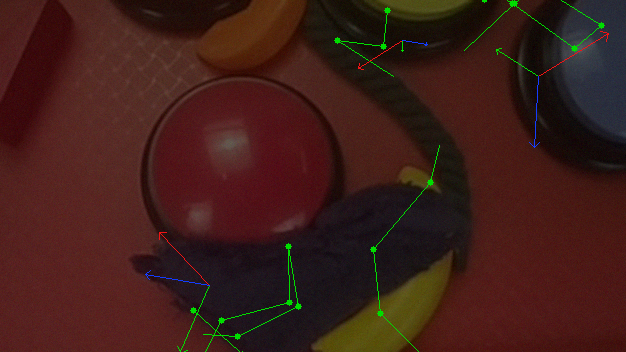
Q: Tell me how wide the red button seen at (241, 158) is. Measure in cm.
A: 7.7 centimeters
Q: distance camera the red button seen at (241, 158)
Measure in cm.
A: 25.4 centimeters
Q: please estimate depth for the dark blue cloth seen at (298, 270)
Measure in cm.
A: 24.5 centimeters
